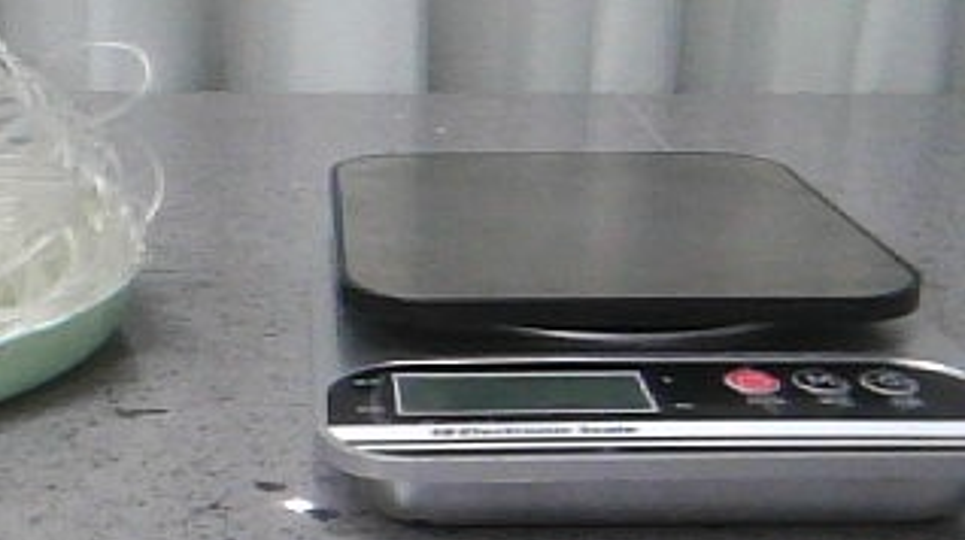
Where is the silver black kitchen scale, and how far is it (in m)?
(556, 338), 0.347 m
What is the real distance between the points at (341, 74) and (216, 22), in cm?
9.4
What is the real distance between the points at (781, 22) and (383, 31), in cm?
22.8
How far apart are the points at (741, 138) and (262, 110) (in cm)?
26.9
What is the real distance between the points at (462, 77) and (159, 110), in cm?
17.8
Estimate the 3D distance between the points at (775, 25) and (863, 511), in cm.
58.9
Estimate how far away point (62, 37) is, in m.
0.816
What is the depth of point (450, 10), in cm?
81.7
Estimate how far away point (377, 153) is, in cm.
77.5
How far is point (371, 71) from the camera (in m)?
0.761
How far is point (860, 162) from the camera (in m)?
0.776
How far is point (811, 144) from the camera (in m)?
0.831
